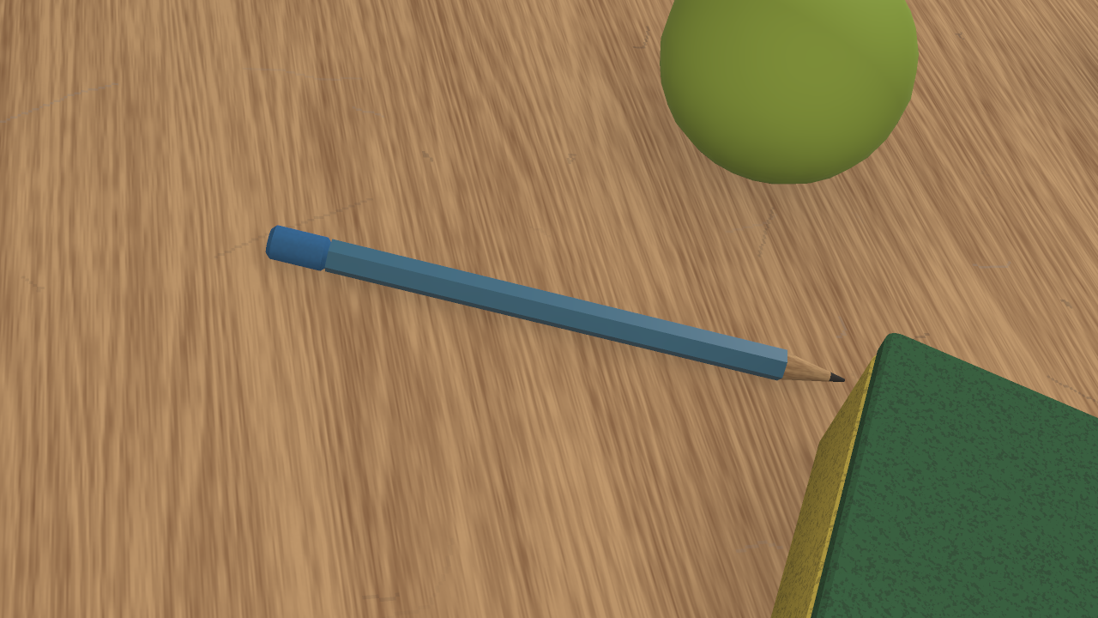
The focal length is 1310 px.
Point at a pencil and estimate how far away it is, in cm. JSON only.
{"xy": [539, 305], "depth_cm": 29.3}
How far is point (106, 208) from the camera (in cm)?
29.2
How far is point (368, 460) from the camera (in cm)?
26.3
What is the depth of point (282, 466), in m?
0.257
